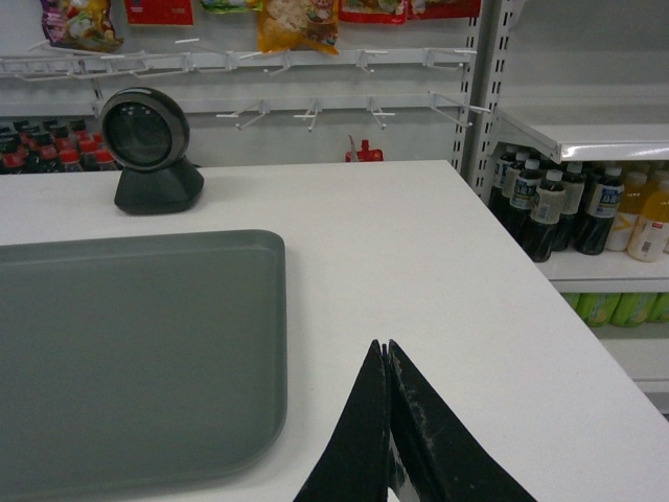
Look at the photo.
For the point at <522, 280> and the point at <430, 58>, which is farther from the camera? The point at <430, 58>
I need to know if the point at <537, 299> is closer than 0.6m to the camera. Yes
the point at <425, 401> vs the point at <504, 198>, which is further away The point at <504, 198>
Looking at this photo, would you say the point at <517, 464> is nearer to the camera than the point at <569, 390>? Yes
How far off is the point at <522, 280> from the point at <504, 198>? (Unit: m) 0.764m
how far apart the point at <425, 401> and the point at <517, 464>
(Unit: m) 0.194m
